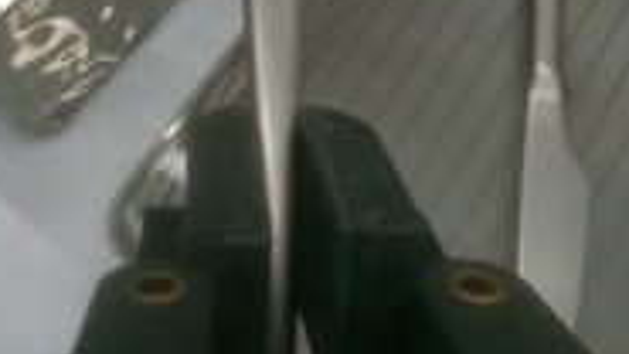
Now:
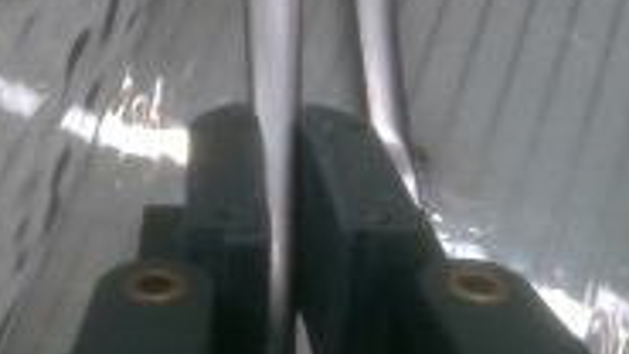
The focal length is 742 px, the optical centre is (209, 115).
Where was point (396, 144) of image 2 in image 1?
[549, 80]
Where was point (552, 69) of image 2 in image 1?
out of view
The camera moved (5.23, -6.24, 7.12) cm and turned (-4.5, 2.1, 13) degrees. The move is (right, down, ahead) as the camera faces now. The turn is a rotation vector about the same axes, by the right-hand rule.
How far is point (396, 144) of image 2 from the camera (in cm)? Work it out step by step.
Same point in image 1: (549, 80)
Lens distortion: small
Corrected for the turn = (549, 80) rotated by (4.5, -2.1, -13) degrees = (497, -50)
Parallax in y = -50 - 144 = -194 px
Pixels from centre = -50 - 115 = -165 px
Depth = (focal length * move down - pixels from centre * move ahead) / parallax = (742 * (-6.24) - (-165) * 7.12) / (-194) = (-4630.08 - (-1174.8)) / (-194) = -3455.28 / (-194) = 17.8 cm
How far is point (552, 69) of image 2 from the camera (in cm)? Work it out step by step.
Same point in image 1: out of view, so can't triangulate
Estimated depth ~ 18.3 cm
